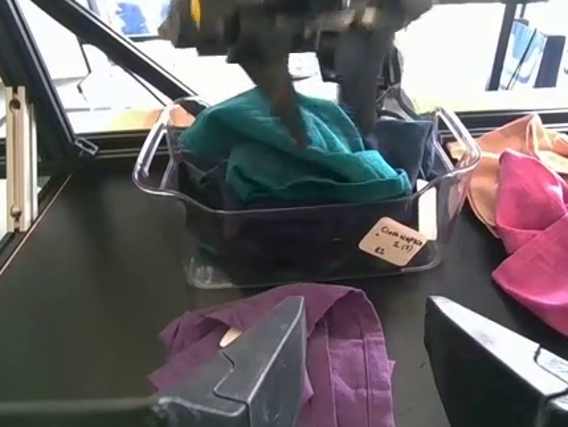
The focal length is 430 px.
- tool-frame planar gripper move to the teal towel at (298, 151): left by 3 cm / up by 1 cm
- tool tip to the teal towel at (298, 151) along axis: 20 cm
- Euclidean distance to the paper tag at (391, 242) from fingertips: 23 cm
